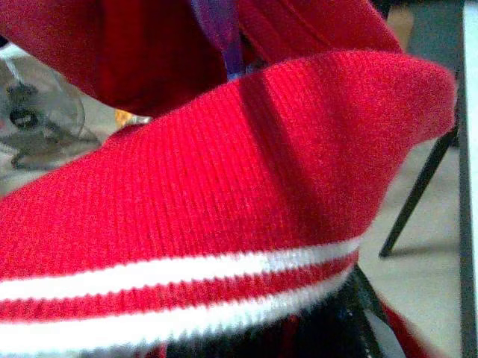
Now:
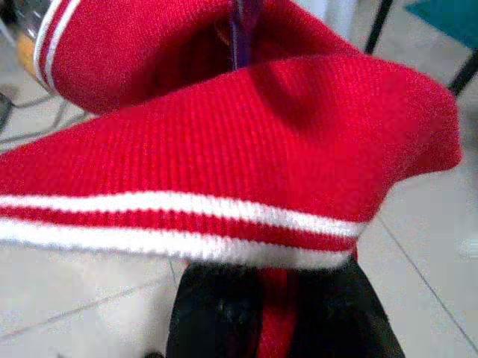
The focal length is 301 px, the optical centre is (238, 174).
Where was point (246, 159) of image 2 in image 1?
moved
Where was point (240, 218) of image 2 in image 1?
moved
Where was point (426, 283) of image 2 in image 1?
out of view
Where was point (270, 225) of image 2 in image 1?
moved
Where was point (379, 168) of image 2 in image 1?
on the gripper
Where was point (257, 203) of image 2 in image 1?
moved
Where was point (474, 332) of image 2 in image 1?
out of view
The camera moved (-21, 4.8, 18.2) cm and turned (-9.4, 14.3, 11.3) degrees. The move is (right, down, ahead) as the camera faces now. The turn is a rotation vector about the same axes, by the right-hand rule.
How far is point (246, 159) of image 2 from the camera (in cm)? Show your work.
Same point in image 1: it moved, so can't triangulate
Estimated depth ≈ 5.2 cm
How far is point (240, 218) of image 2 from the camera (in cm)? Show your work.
Same point in image 1: it moved, so can't triangulate
Estimated depth ≈ 5.0 cm
